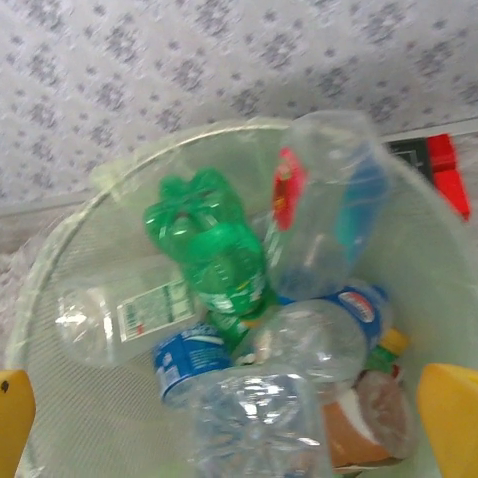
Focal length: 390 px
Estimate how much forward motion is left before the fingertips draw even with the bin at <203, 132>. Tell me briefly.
I'd say 8.1 inches.

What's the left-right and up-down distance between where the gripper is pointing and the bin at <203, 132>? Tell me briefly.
Correction is 0.5 inches to the left and 0.9 inches up.

